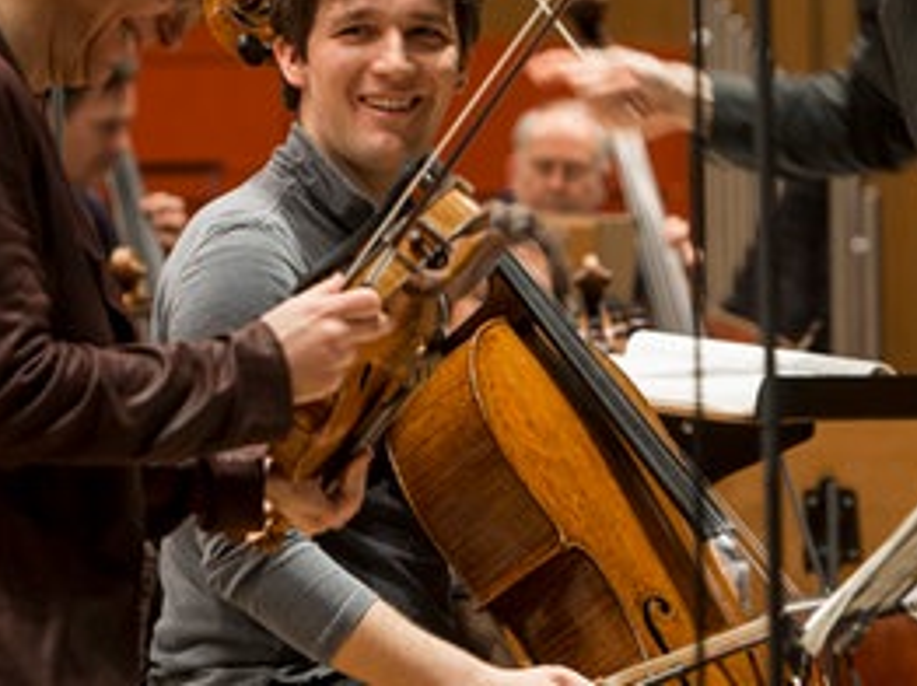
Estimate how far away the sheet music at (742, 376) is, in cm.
642.6
